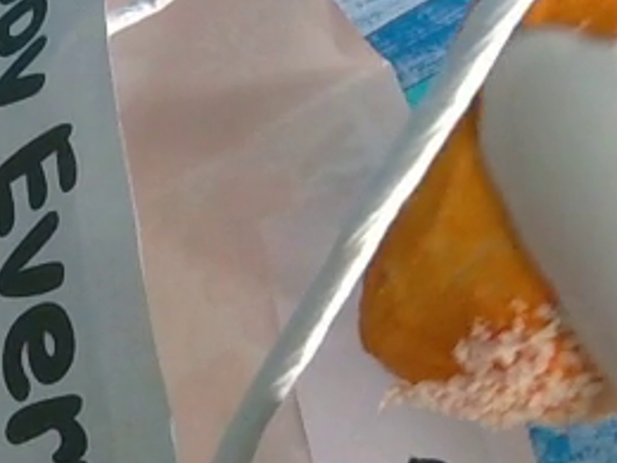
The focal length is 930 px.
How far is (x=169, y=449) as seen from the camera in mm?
107

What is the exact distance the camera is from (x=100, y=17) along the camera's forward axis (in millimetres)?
141

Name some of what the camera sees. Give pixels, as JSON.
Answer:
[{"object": "thin white loop handles", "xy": [328, 288]}]

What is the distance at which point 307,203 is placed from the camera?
0.859ft

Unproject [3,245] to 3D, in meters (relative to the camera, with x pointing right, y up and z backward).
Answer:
(-0.046, -0.002, -0.135)

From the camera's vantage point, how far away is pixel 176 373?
0.870 feet

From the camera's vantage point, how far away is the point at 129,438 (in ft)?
0.36

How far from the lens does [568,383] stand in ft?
0.48

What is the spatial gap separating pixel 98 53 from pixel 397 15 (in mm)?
607

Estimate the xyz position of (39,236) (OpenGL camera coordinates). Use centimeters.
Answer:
(-3.9, -0.1, -13.0)

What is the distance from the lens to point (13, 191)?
13.8 centimetres

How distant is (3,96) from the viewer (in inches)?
5.84

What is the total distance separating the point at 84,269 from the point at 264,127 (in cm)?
14.5

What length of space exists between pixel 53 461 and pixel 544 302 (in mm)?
72

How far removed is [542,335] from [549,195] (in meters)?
0.02
